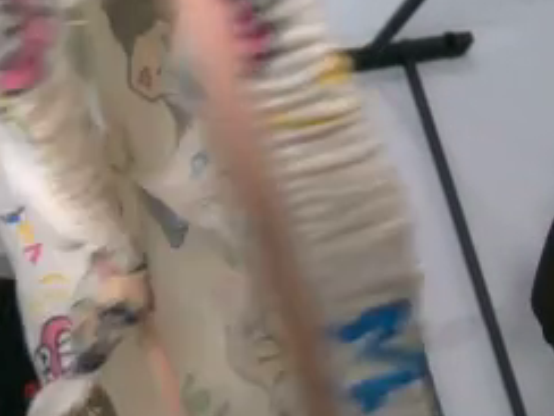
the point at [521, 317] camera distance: 1258 millimetres.
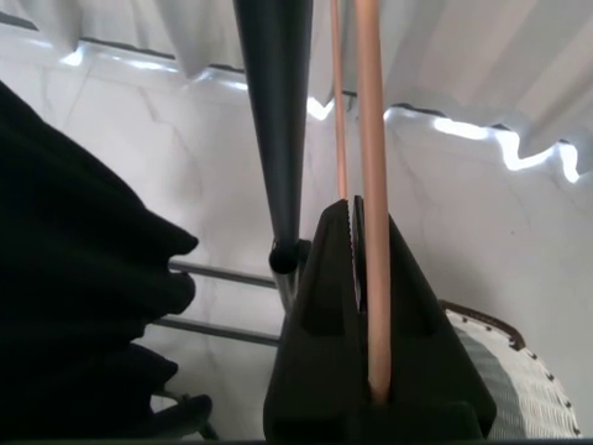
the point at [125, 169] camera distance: 1145 millimetres.
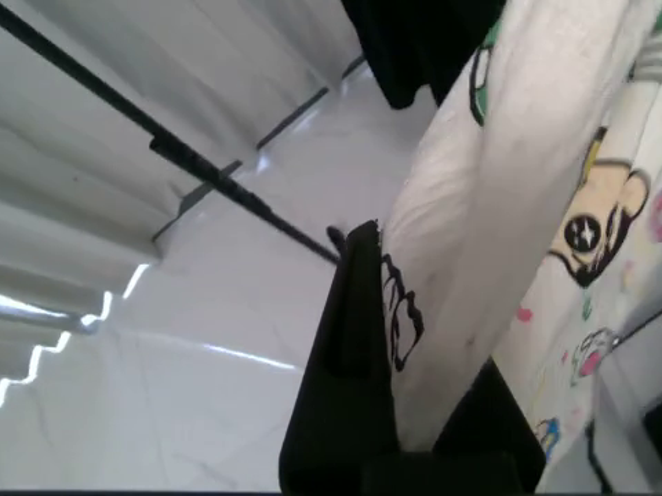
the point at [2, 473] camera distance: 1710 millimetres.
